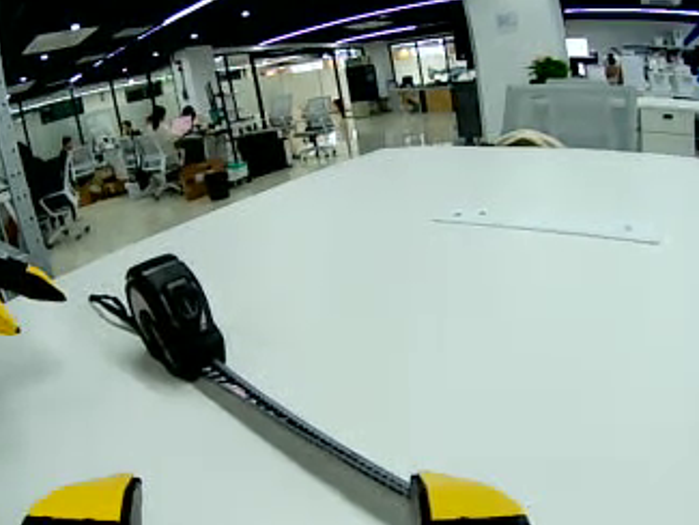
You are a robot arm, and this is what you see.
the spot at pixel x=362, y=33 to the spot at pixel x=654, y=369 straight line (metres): 6.03
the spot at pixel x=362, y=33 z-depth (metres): 5.44
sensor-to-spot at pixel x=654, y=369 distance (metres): 0.25
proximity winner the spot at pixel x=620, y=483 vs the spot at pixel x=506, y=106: spot at pixel x=620, y=483
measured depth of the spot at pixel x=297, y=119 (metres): 5.37
